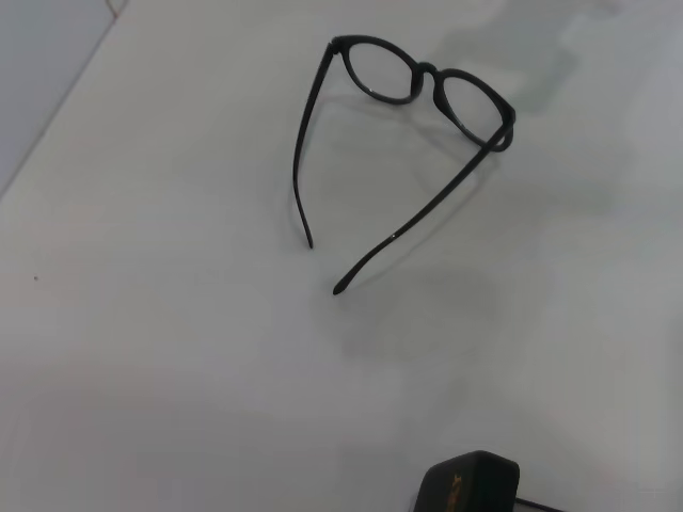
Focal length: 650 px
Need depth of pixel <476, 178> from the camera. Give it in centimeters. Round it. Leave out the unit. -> 41
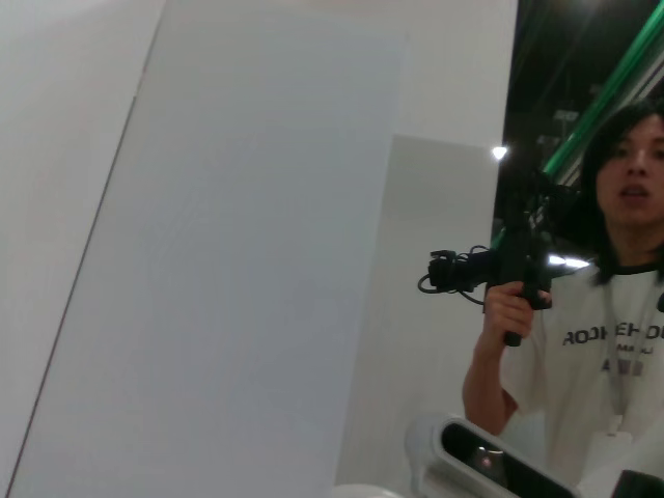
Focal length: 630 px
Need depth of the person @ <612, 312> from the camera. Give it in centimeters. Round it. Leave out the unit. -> 123
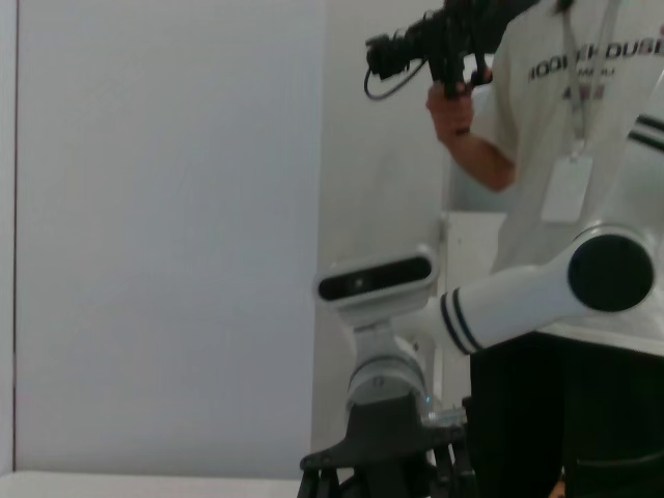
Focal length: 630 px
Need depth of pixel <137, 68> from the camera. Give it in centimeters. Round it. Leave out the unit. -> 82
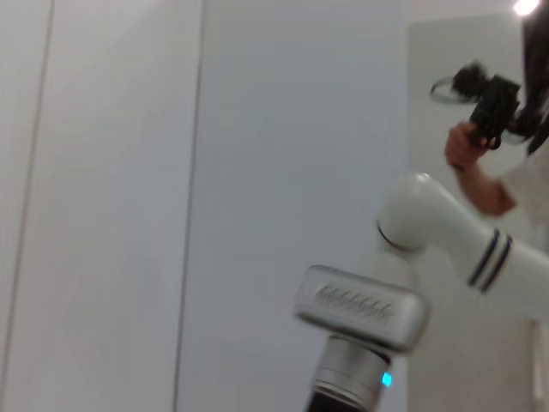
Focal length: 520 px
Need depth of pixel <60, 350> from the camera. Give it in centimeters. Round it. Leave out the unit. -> 62
